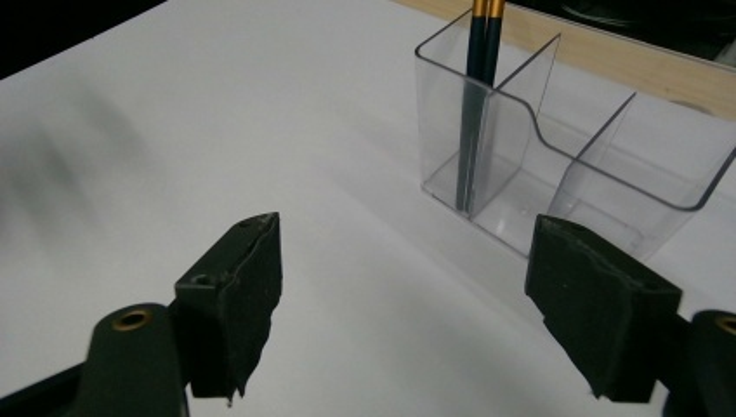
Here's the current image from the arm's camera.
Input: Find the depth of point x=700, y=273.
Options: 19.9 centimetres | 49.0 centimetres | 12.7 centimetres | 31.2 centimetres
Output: 19.9 centimetres
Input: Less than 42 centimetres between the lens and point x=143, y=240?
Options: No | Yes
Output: Yes
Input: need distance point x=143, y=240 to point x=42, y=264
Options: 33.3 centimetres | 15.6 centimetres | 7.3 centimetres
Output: 7.3 centimetres
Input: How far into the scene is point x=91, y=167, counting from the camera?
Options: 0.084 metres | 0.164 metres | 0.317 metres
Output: 0.317 metres
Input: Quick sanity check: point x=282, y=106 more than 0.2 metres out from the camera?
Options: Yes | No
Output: Yes
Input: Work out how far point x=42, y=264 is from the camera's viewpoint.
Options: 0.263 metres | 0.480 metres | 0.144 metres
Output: 0.263 metres
